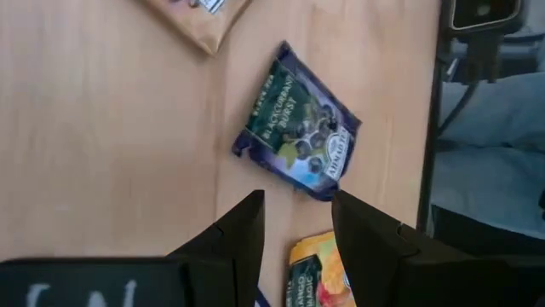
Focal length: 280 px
Ignoring sideways offset, the dark blue sachet at (295,137) is ahead of the fingertips along the approach axis by 0.04 m.
